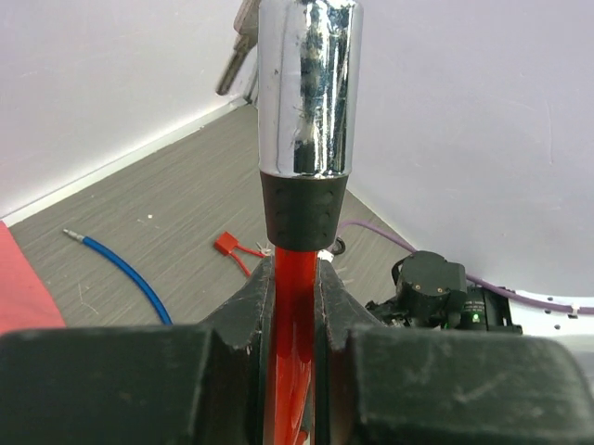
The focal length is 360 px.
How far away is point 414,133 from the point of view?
0.76m

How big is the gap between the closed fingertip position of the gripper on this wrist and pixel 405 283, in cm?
26.4

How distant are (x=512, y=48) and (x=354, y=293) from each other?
1.648ft

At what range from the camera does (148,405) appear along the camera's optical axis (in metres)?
0.04

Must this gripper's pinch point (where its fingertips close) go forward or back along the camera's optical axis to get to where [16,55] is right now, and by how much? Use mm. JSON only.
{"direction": "forward", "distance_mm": 249}

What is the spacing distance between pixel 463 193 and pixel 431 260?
447 millimetres

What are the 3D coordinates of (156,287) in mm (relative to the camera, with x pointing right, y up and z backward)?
(-220, -100, -566)

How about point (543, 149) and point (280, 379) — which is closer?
point (280, 379)

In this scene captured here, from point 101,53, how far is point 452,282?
1.733 ft

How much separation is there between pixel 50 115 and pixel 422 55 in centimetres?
61.8

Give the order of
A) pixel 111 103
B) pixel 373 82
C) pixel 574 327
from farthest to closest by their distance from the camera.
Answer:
pixel 373 82 > pixel 111 103 > pixel 574 327

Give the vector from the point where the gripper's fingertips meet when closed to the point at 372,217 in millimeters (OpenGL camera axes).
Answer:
(178, 33, -699)

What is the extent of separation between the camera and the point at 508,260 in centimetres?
80.8

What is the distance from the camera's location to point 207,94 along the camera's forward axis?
76.9 centimetres

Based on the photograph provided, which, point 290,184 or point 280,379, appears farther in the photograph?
point 280,379

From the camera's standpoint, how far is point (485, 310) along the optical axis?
416 millimetres

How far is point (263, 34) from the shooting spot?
0.08 m

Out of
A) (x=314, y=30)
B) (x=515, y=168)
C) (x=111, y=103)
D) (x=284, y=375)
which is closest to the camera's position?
(x=314, y=30)

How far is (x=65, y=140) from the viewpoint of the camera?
541 mm

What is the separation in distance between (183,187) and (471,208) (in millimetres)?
600

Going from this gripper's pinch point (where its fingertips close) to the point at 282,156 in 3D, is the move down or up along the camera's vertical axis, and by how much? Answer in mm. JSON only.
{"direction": "up", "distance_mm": 33}

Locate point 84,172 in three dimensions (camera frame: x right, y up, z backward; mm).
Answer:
(-362, 88, -616)

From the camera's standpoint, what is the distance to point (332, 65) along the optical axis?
0.08m

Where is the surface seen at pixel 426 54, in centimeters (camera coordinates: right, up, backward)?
(23.8, 31.3, -66.4)

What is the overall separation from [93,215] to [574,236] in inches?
34.75

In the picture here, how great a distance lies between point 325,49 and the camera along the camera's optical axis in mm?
79

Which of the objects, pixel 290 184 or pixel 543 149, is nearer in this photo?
pixel 290 184
